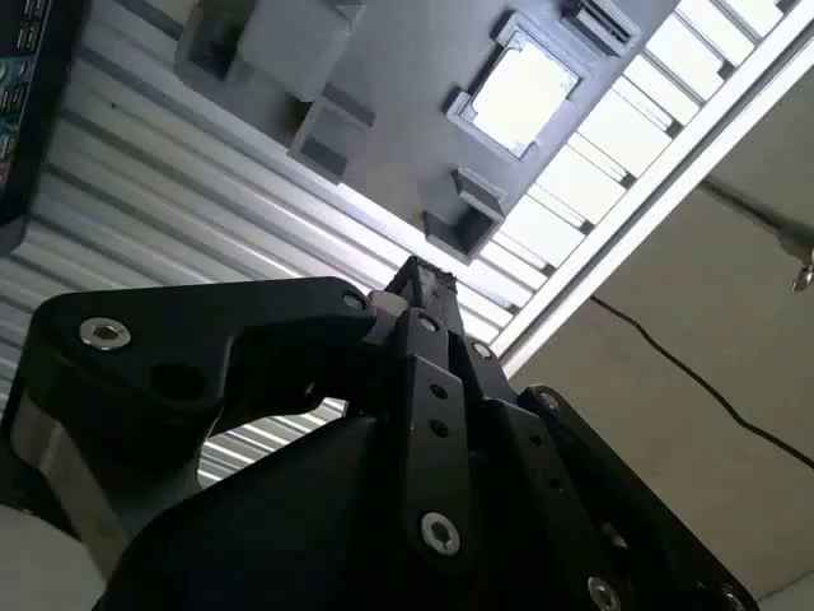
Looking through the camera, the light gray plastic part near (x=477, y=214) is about 32.1 centimeters away.
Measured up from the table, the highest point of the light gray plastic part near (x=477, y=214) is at 4.5 centimeters.
